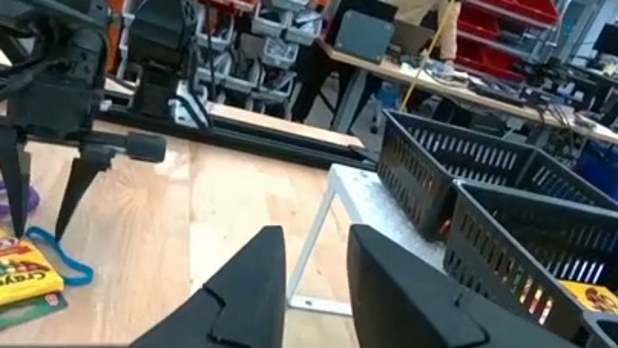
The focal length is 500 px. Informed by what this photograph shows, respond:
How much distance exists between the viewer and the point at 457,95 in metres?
2.462

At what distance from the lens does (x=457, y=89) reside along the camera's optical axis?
8.204 ft

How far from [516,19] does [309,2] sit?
3302 millimetres

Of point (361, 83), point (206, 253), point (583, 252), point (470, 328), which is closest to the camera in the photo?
point (470, 328)

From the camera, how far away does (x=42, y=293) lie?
1.142ft

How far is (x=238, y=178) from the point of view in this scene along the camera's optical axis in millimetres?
633

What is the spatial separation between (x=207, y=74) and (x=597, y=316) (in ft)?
7.192

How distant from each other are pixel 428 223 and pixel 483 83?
2.754 metres

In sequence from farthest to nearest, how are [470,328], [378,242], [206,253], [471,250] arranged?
[206,253] > [471,250] > [378,242] > [470,328]

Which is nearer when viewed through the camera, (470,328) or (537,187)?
(470,328)

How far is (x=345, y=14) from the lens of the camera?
2.204 m

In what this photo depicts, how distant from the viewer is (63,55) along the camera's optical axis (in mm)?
344

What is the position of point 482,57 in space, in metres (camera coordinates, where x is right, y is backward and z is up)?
(1.553, -4.569, 1.054)

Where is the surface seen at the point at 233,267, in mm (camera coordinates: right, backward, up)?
(-13, -82, -15)

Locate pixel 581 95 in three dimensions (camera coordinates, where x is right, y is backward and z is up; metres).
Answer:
(2.608, -4.936, 0.754)

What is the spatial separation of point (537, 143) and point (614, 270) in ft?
9.221

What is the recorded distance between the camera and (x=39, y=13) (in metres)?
0.306

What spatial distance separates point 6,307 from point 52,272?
0.039 m

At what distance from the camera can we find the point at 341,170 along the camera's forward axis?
39.9 cm

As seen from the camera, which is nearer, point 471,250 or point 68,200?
point 471,250

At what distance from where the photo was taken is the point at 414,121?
400mm

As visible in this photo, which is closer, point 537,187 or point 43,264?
point 43,264

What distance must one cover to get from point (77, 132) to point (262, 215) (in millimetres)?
249
